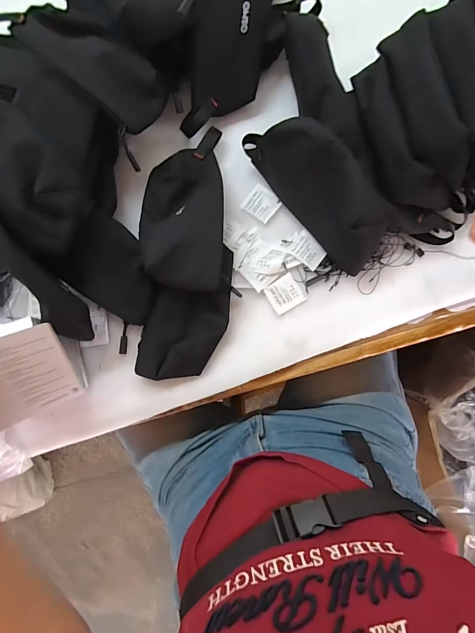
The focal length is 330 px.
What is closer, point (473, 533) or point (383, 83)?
point (383, 83)

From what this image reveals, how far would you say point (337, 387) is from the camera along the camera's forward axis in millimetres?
479

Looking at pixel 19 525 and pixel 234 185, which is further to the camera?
pixel 19 525

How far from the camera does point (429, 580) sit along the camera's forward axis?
22.2cm

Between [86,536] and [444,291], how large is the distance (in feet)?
4.508

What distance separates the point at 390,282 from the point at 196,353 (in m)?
0.252

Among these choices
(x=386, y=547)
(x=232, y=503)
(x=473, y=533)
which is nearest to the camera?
(x=386, y=547)

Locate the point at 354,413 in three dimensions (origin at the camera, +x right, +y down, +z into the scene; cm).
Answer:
(15.9, 13.2, 44.7)

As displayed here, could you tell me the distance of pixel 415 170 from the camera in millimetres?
355

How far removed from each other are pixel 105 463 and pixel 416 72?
133.3cm

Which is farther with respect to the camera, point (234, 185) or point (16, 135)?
point (234, 185)

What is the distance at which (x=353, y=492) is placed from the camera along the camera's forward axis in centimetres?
31.8

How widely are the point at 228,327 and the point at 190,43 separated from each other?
0.341 m

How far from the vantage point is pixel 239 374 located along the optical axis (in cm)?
40.7

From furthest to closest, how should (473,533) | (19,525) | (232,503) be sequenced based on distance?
(19,525) → (473,533) → (232,503)

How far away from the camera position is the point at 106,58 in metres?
0.370

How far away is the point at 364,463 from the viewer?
0.357 metres

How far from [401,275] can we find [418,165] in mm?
123

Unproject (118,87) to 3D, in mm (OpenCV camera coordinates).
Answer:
(-132, -254, 365)

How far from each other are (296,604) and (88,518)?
1237 mm

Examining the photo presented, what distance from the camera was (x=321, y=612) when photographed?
0.707 ft

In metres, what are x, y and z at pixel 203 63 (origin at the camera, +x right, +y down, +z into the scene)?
(-0.041, -0.305, 0.398)

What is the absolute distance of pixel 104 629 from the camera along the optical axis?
113.9 cm
